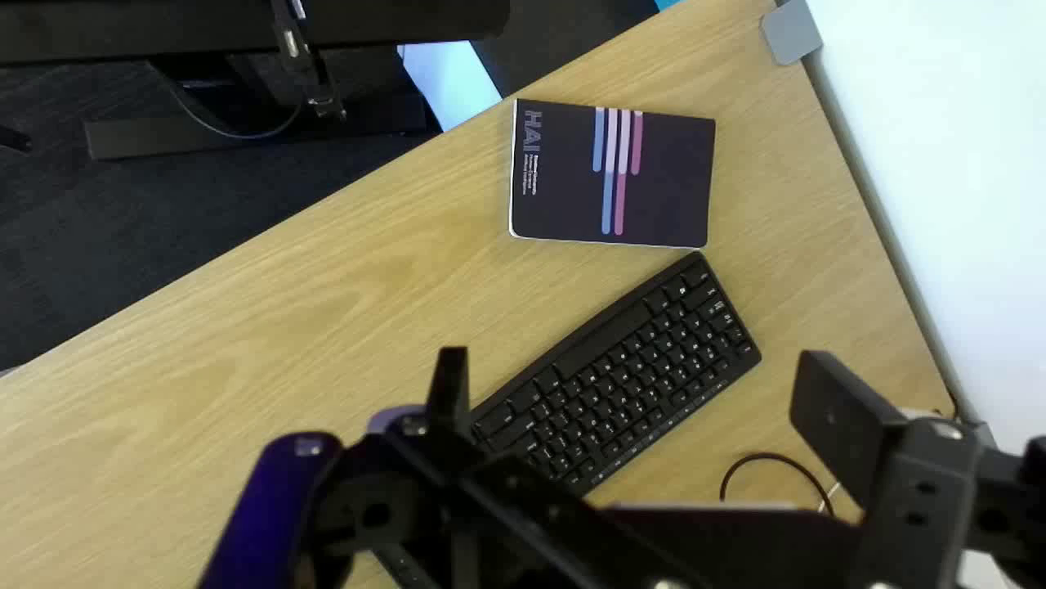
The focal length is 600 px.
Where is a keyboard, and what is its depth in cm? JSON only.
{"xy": [663, 350], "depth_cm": 61.1}
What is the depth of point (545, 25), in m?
1.010
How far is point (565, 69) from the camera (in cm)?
57.8
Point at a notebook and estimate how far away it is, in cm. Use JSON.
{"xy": [611, 164], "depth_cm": 58.2}
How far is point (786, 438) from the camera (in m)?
0.674
